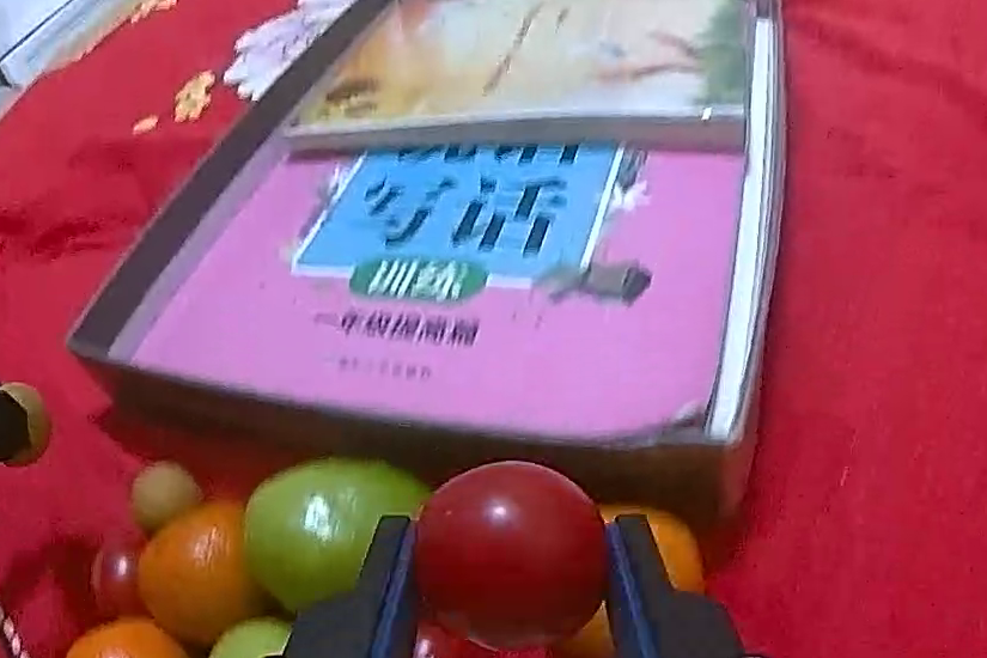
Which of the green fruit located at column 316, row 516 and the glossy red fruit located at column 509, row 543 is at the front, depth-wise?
That's the glossy red fruit.
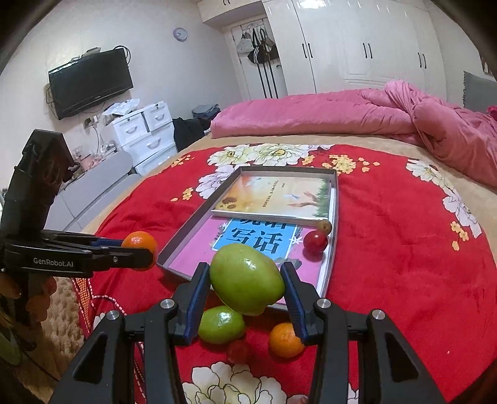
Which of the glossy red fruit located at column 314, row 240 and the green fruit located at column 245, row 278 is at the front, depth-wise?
That's the green fruit.
